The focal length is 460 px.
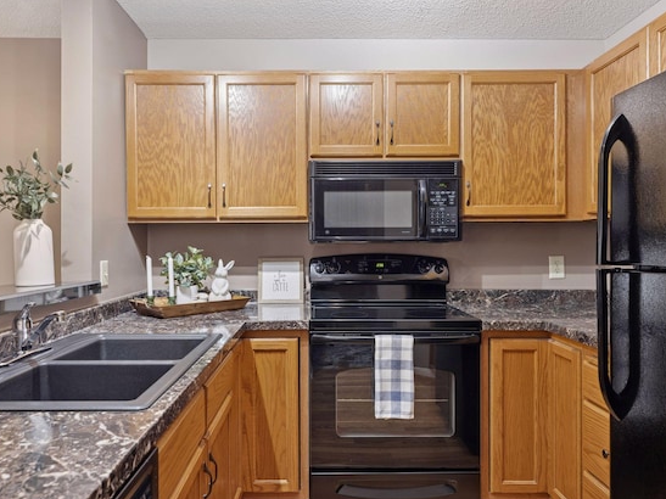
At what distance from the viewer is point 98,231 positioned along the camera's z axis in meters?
1.98

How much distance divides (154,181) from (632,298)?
2.06 m

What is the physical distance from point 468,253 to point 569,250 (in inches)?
23.3

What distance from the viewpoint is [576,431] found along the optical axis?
1921mm

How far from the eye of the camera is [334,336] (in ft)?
6.81

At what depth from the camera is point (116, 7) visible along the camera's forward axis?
216cm

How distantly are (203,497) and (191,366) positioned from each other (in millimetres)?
404

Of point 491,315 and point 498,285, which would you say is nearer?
point 491,315

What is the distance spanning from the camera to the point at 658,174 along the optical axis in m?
1.15

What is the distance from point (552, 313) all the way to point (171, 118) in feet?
7.16

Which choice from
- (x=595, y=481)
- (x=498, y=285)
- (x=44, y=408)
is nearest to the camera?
(x=44, y=408)

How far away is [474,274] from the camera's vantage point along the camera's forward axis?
8.90 feet

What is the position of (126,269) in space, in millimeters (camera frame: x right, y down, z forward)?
(-1060, 103, 2295)

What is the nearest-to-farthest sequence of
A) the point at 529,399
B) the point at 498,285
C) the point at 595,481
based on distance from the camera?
the point at 595,481, the point at 529,399, the point at 498,285

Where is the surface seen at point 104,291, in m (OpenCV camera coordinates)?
(-1.04, 0.19, 2.03)

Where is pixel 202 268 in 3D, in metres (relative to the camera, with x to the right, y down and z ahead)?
(-0.66, 0.10, 2.29)

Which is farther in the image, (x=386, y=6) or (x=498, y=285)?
(x=498, y=285)

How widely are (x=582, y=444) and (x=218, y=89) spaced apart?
2298 mm

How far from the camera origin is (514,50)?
2699 millimetres

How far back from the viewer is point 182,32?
253 cm

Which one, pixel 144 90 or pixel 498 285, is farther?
pixel 498 285

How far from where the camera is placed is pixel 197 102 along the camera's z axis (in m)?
2.31

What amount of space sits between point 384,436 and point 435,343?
0.48 metres
